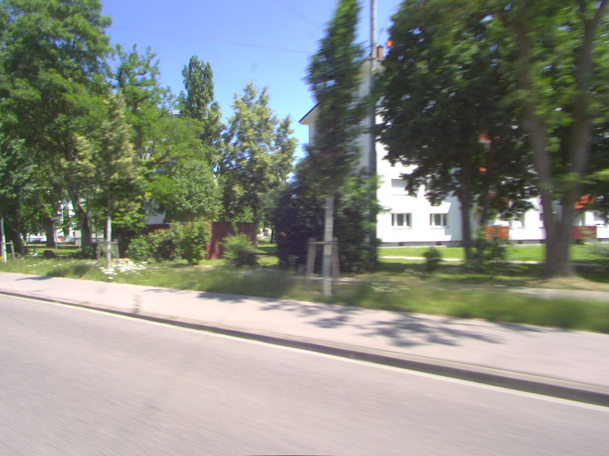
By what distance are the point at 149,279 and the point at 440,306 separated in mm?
8499

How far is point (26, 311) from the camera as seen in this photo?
24.9 feet

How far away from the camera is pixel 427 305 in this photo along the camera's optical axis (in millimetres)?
7043

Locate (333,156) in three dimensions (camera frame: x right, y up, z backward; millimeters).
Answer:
(680, 1601, -8728)

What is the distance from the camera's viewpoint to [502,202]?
17950 millimetres

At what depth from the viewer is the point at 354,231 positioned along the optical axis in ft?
41.9

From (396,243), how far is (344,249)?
19.0 metres

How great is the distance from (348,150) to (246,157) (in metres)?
17.0

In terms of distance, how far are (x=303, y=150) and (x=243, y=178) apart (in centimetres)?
1527

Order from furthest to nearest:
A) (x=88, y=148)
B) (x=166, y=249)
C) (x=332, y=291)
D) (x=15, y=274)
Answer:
(x=166, y=249)
(x=15, y=274)
(x=88, y=148)
(x=332, y=291)

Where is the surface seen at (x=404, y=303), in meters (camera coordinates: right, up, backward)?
(1.92, -1.40, -7.32)

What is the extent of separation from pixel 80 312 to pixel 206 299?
2.56 metres

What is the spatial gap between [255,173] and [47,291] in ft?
53.4

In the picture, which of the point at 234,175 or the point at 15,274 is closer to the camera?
the point at 15,274

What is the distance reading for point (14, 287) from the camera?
35.1 feet

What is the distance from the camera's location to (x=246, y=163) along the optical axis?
22.7 meters

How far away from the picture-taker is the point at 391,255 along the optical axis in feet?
86.3

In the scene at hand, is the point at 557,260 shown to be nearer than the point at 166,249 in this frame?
Yes

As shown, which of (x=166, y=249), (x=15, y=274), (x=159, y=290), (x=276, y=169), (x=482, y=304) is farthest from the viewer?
(x=276, y=169)

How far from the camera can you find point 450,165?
1565 centimetres

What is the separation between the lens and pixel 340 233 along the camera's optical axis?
12.5 metres

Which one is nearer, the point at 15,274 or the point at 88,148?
the point at 88,148

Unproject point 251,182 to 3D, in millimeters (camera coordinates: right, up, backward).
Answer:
(-3788, 3084, -26228)
